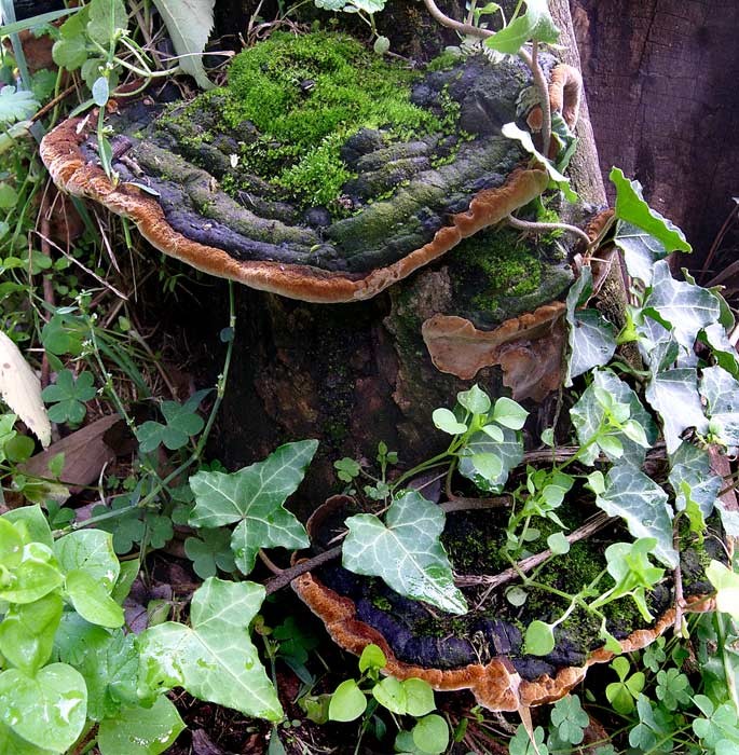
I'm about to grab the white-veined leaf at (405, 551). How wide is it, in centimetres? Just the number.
4.0
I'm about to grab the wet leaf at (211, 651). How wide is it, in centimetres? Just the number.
5.8
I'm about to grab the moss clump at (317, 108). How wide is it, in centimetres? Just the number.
10.2
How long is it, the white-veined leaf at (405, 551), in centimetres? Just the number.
6.3
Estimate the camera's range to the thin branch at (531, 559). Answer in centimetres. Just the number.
47.0
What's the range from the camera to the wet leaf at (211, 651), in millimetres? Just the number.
401
